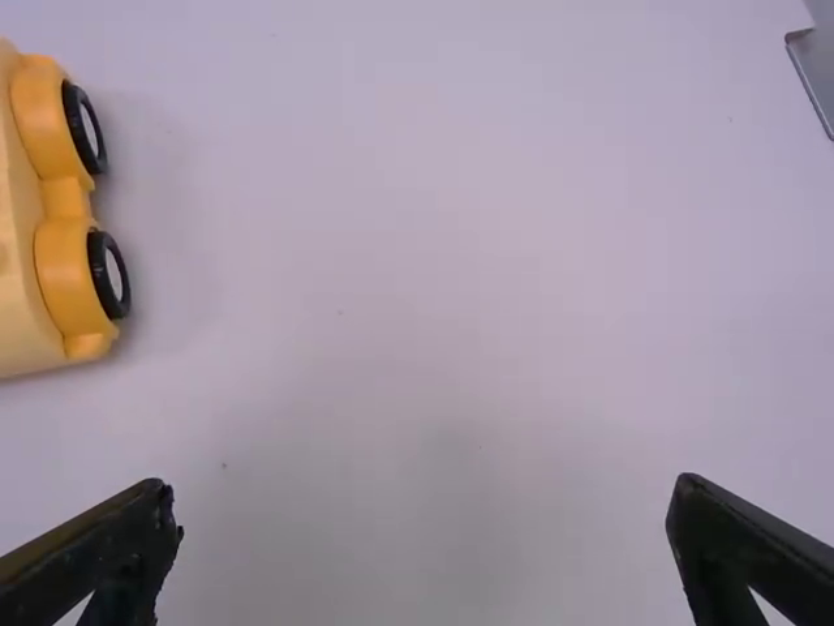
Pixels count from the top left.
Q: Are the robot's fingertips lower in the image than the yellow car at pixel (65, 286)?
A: yes
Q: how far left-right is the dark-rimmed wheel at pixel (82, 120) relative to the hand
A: 98mm to the left
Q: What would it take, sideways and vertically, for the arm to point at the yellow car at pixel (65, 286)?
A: 91mm to the left, 24mm up
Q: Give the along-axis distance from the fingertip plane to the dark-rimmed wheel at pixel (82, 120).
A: 85mm
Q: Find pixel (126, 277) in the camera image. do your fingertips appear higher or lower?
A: lower
